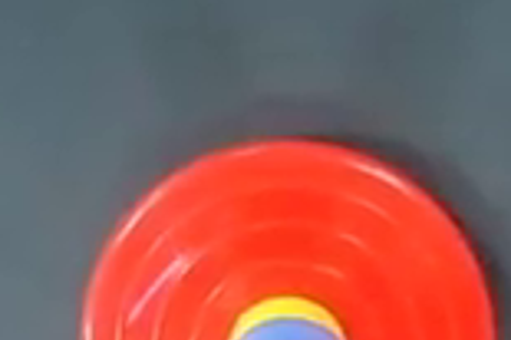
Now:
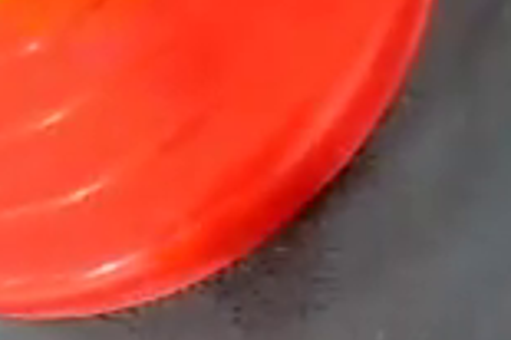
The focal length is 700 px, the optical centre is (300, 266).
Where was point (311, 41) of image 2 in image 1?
out of view
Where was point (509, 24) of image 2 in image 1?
out of view
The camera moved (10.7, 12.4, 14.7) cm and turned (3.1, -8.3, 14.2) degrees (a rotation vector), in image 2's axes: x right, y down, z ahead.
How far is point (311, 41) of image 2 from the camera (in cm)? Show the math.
Match in image 1: out of view, so can't triangulate
Depth ~ 11.1 cm
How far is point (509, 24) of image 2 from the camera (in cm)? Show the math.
Match in image 1: out of view, so can't triangulate
Depth ~ 12.7 cm
